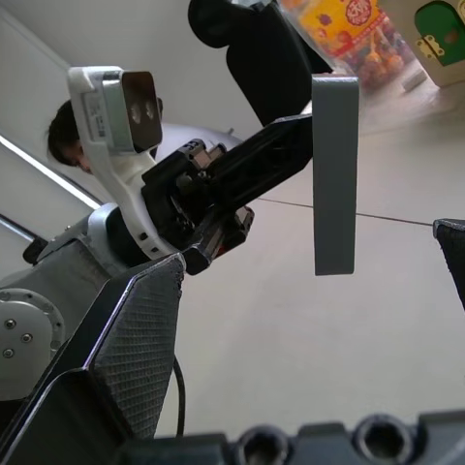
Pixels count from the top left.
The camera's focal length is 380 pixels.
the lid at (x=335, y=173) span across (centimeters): 1.5
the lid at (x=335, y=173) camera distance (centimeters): 12.3
